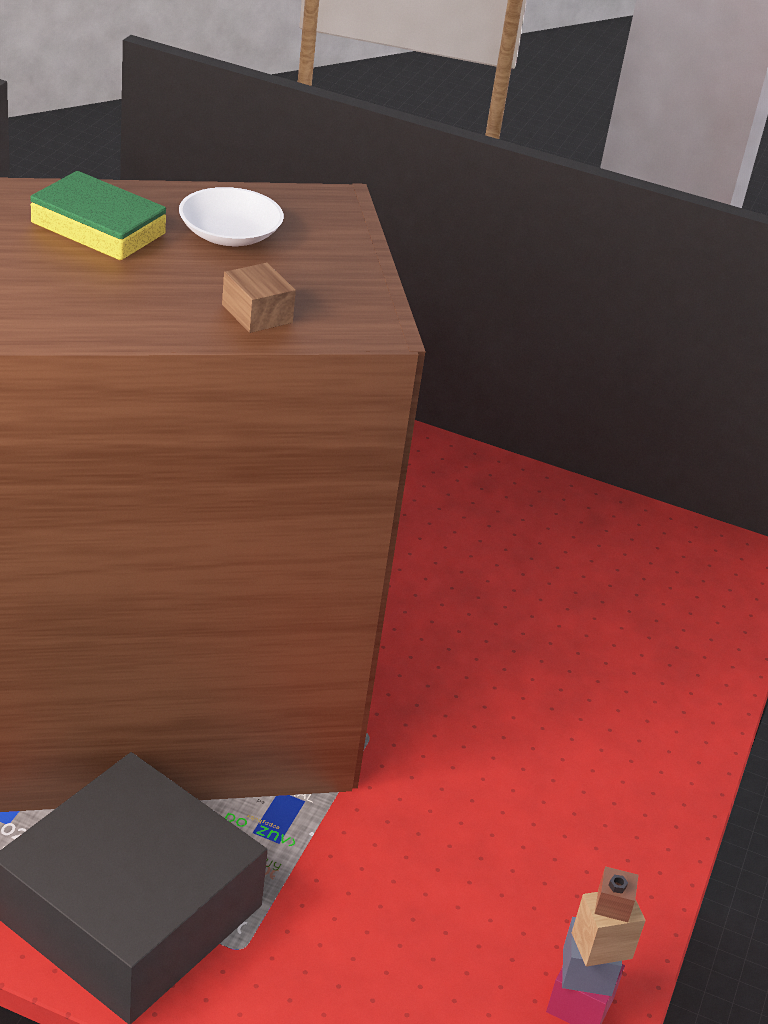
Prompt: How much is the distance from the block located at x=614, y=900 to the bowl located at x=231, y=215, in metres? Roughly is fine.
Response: 0.7 metres

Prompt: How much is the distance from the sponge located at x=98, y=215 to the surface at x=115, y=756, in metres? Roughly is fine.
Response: 0.5 metres

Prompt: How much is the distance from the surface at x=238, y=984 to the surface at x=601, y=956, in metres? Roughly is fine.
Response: 0.3 metres

